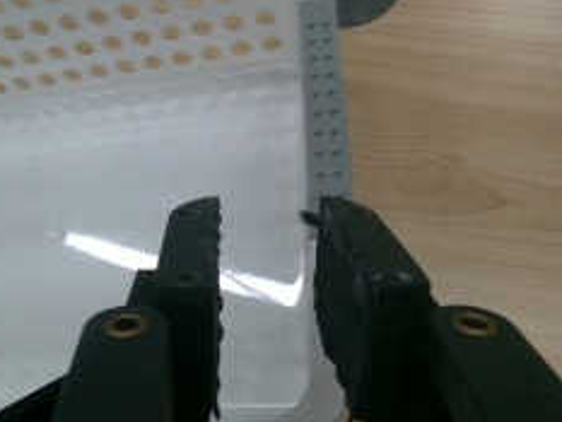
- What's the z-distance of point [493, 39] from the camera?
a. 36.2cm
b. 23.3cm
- b. 23.3cm
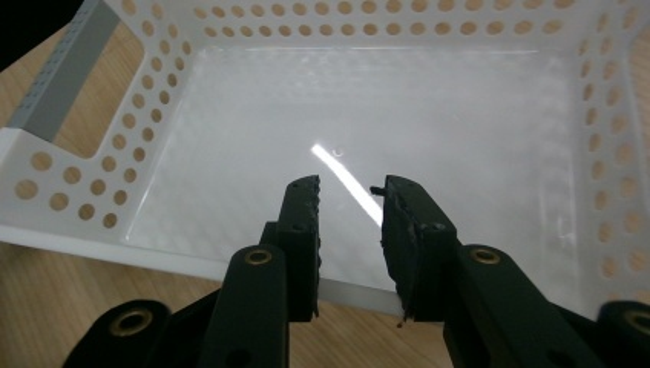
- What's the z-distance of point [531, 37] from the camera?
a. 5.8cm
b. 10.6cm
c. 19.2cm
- c. 19.2cm
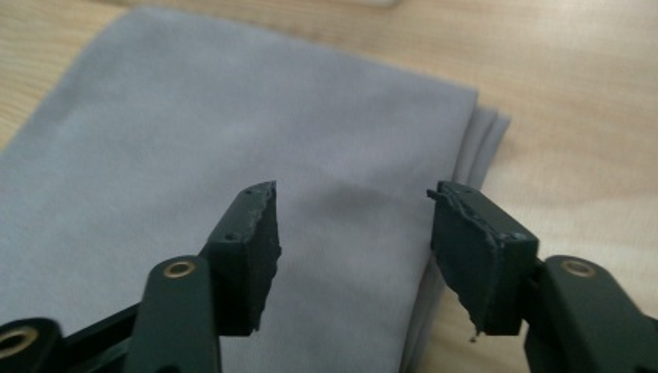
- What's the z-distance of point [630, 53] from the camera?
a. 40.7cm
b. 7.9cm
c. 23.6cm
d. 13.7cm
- d. 13.7cm
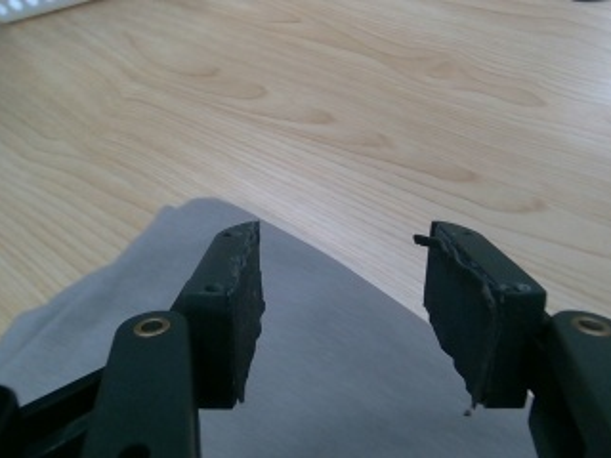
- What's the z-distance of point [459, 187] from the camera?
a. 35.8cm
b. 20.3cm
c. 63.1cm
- b. 20.3cm
